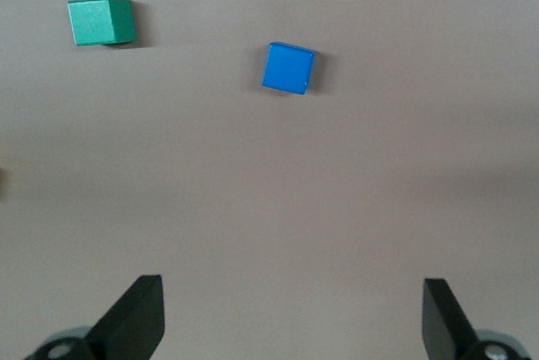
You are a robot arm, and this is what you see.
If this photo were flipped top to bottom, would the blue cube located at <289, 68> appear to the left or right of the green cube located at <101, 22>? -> right
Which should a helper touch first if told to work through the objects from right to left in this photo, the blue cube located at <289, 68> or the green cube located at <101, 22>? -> the blue cube
